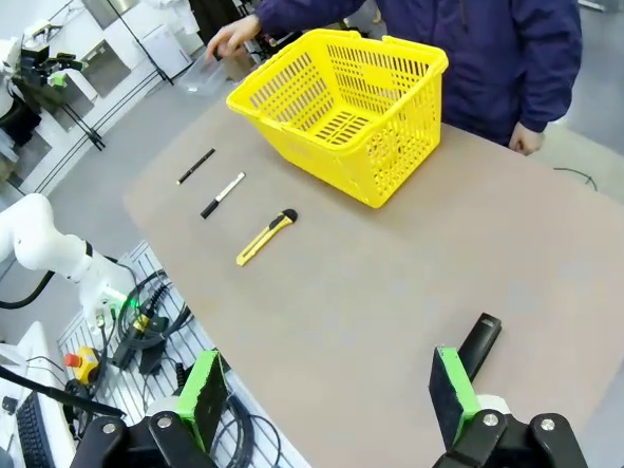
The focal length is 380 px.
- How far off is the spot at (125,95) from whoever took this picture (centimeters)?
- about 371.5 cm
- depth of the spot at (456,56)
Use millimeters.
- about 686 mm
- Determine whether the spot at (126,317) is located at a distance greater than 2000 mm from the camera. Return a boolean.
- false
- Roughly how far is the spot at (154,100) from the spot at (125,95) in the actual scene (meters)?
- about 0.448 m
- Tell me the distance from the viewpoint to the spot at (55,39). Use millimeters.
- about 2907 mm
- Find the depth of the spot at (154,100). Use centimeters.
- about 363.3 cm
